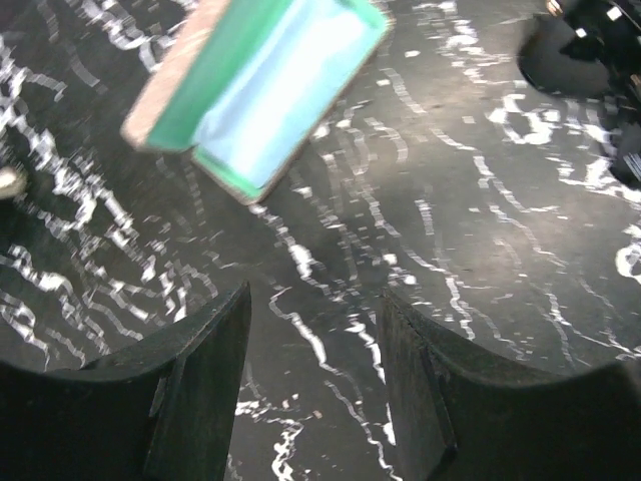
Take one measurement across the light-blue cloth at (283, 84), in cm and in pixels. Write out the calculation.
Actual span ≈ 6.1 cm
Endpoints: (252, 60), (322, 114)
Span in pixels = √((322 - 252)² + (114 - 60)²) = 88 px
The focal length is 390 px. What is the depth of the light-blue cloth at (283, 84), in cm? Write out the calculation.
Depth = focal length · actual span / span in pixels = 390 · 6.1 / 88 = 27.0 cm
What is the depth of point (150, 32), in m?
0.306
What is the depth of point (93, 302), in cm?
35.6
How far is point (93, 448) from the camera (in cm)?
5.3
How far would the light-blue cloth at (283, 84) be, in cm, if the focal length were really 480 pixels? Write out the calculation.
Depth = focal length · actual span / span in pixels = 480 · 6.1 / 88 = 33.3 cm
